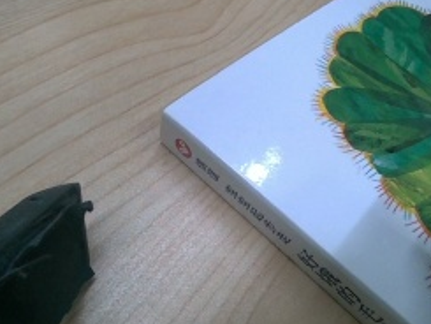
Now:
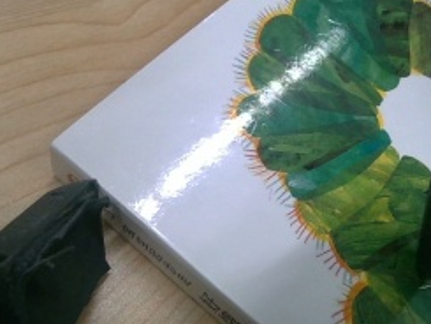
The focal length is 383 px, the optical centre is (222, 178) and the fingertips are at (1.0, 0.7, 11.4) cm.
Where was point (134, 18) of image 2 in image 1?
out of view
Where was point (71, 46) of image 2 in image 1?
[128, 20]
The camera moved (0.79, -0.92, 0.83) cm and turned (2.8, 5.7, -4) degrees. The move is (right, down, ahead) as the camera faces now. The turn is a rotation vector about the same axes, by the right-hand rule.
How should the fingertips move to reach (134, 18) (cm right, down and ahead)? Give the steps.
Same point in image 1: out of view, so can't triangulate
Depth ≈ 15.9 cm
Right of the camera = (x − centre x) × depth / focal length = (134 − 222) × 15.9 / 383 = -3.7 cm
Down from the camera = (y − centre y) × depth / focal length = (18 − 178) × 15.9 / 383 = -6.6 cm
Offset = (right, down, depth) − fingertips = (-3.7, -6.6, 15.9) − (1.0, 0.7, 11.4) = (-4.7, -7.3, 4.5) cm
Would the fingertips close on that exact spot? no
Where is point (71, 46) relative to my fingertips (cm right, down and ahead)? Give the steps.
Same point in image 1: (128, 20)
Lens distortion: small
With the camera's turn undone = (128, 20) rotated by (-2.8, -5.7, 4) degrees = (100, 30)
Disparity in x = 100 − 71 = 29 px
Pixels from centre = 100 − 222 = -122 px
Depth = (focal length × move right − pixels from centre × move ahead) / disparity = (383 × 0.79 − (-122) × 0.83) / 29 = (302.57 − (-101.26)) / 29 = 403.83 / 29 = 13.9 cm
Right of the camera = (x − centre x) × depth / focal length = (71 − 222) × 13.9 / 383 = -5.5 cm
Down from the camera = (y − centre y) × depth / focal length = (46 − 178) × 13.9 / 383 = -4.8 cm
Offset = (right, down, depth) − fingertips = (-5.5, -4.8, 13.9) − (1.0, 0.7, 11.4) = (-6.5, -5.5, 2.5) cm
Would the fingertips close on that exact spot? no
